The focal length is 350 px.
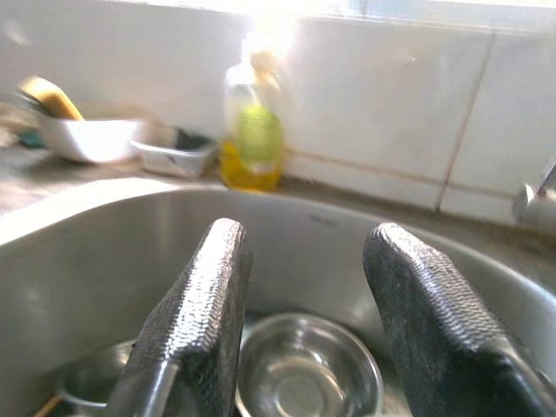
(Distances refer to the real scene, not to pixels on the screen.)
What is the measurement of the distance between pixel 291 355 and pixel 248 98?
0.985 feet

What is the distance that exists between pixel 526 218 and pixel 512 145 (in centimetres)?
12.0

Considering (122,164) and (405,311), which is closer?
(405,311)

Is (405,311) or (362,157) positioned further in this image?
(362,157)

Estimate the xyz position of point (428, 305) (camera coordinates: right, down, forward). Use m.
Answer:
(0.028, 0.019, 0.066)

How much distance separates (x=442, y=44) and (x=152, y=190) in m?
0.34

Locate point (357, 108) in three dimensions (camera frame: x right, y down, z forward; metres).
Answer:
(0.089, -0.111, 0.402)

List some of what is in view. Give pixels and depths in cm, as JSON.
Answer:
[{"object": "soap bottle", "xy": [253, 130], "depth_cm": 37.4}]

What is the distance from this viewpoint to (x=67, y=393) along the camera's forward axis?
0.34 meters

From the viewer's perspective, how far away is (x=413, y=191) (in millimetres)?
417

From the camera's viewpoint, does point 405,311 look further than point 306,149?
No

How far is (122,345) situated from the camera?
0.39 metres

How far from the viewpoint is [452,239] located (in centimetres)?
36.1

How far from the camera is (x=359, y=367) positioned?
39.3cm

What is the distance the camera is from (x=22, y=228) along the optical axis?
0.29 meters

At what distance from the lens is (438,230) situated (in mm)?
375

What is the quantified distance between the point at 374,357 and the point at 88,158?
1.332 feet

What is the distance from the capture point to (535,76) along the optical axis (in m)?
0.34
